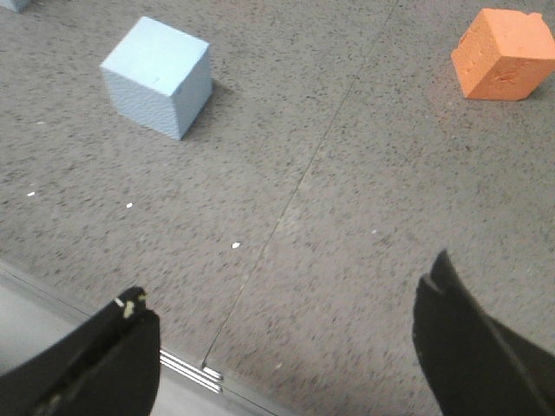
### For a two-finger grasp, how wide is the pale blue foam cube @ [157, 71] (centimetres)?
8.5

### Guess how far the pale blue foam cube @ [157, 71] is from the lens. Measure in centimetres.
31.7

